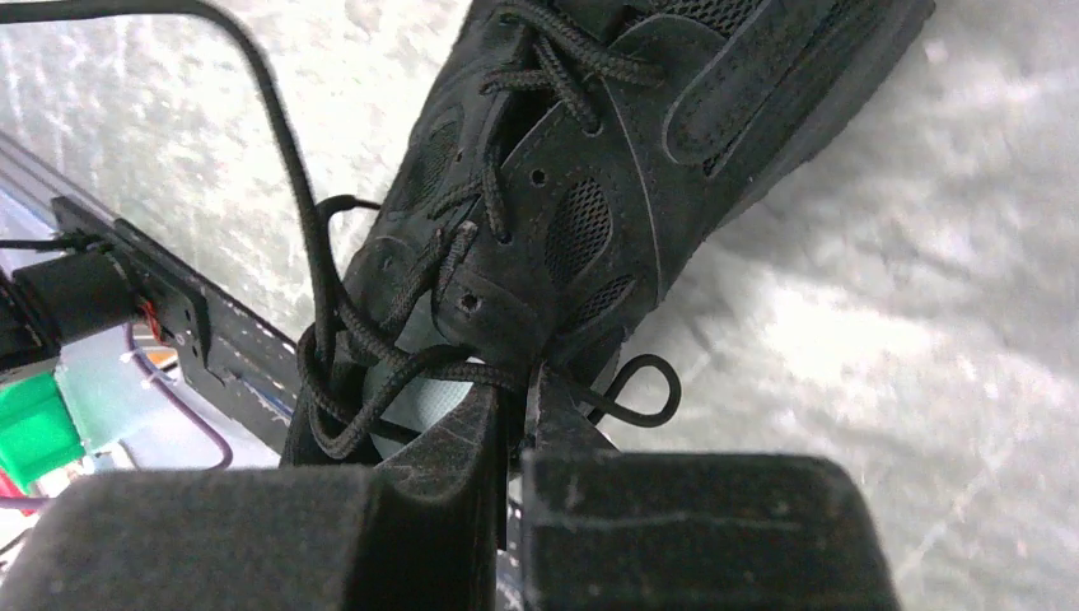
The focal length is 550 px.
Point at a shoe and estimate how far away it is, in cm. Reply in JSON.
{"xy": [624, 115], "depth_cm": 12.1}
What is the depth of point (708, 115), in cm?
11.8
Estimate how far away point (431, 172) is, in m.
0.141
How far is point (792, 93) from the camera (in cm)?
12.0
